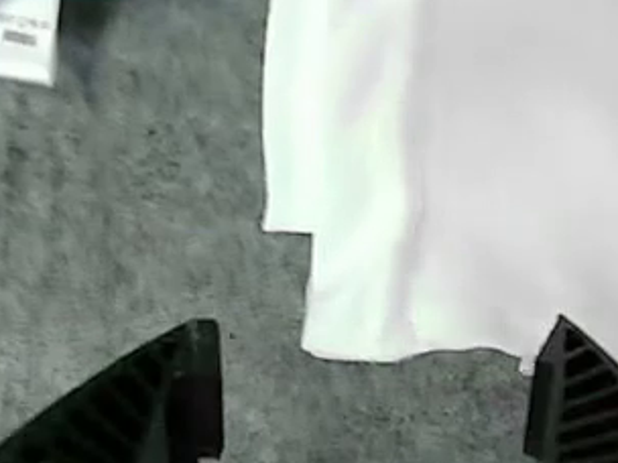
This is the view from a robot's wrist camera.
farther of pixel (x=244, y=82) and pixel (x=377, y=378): Pixel (x=377, y=378).
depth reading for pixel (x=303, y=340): 20 centimeters.
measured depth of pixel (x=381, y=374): 20 centimeters.
